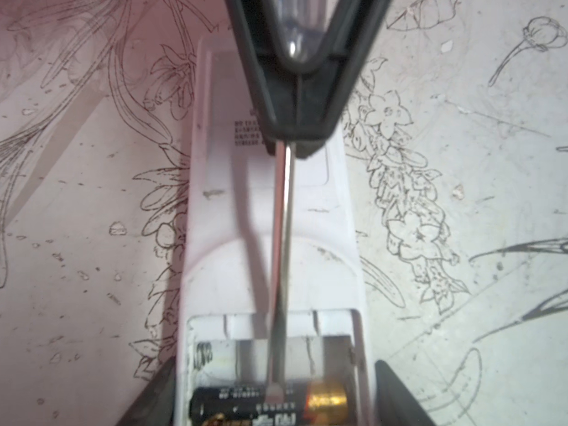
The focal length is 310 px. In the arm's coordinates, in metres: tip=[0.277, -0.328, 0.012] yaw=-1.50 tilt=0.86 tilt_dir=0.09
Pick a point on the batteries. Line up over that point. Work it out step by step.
Batteries: at (267, 409)
Going straight down, the gripper lands at: (272, 381)
Offset right in the image ~ -0.001 m
Offset up in the image ~ -0.006 m
Image right, in the arm's axes = (cos(yaw), sin(yaw)) = (cos(-1.50), sin(-1.50)) = (0.071, -0.997)
Image up, in the arm's axes = (-sin(yaw), cos(yaw)) = (0.997, 0.071)
Move = offset right * image right + offset up * image up = -0.001 * (0.071, -0.997) + (-0.006) * (0.997, 0.071) = (-0.006, 0.001) m
New position = tip + move = (0.277, -0.328) + (-0.006, 0.001) = (0.271, -0.327) m
Length of the move = sqrt((-0.006)**2 + 0.001**2) = 0.006 m
Lined up already (within 0.02 m)? 0.006 < 0.02, so yes
